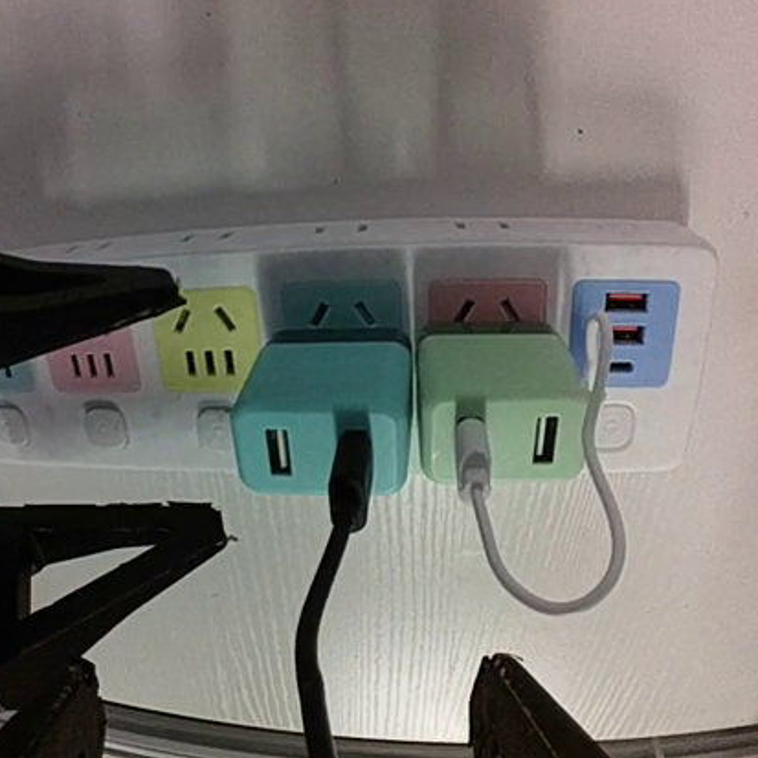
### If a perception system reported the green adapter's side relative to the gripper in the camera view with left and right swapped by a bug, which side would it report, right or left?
left

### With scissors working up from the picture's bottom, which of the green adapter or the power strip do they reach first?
the green adapter

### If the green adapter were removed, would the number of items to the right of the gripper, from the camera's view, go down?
yes

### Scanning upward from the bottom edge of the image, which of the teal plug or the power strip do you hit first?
the teal plug

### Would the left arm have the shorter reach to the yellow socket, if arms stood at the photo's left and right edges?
yes

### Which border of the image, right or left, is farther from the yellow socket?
right

